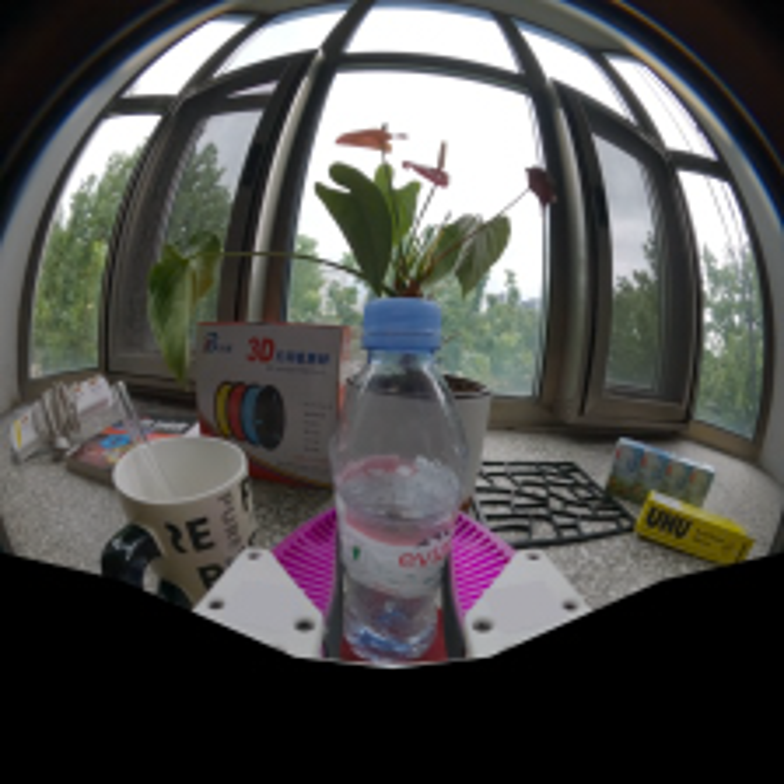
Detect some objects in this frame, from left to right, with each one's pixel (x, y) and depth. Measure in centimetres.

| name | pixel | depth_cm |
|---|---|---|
| potted plant | [173, 327] | 30.7 |
| white mug | [187, 502] | 11.0 |
| 3D printer filament box | [274, 393] | 35.2 |
| white flower pot | [474, 400] | 29.3 |
| black lattice mat | [533, 505] | 35.9 |

